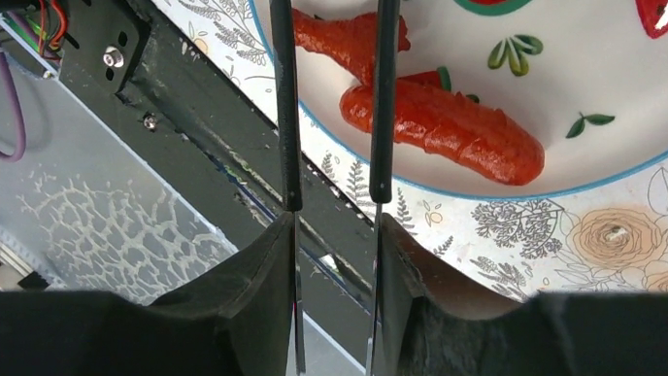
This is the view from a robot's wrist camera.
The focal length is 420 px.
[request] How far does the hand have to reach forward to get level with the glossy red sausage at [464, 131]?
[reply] 43 mm
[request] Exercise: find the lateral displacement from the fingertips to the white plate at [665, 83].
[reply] right by 125 mm
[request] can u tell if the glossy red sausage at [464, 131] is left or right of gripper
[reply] right
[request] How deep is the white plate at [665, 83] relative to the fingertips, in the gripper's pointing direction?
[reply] 44 mm
